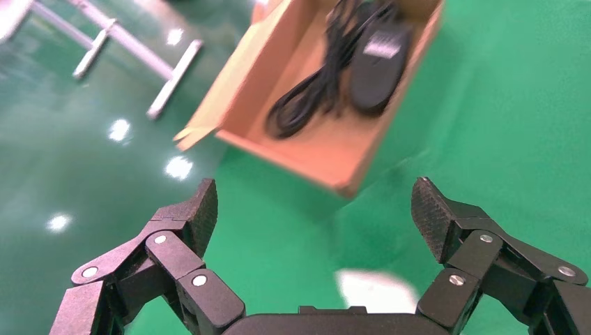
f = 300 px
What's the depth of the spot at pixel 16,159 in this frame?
73.7 inches
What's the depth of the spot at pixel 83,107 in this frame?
69.9 inches
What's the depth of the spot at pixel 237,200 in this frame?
15.2 inches
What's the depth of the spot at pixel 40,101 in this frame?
77.7 inches
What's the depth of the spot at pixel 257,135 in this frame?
15.7 inches
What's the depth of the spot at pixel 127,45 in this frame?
49.7 inches
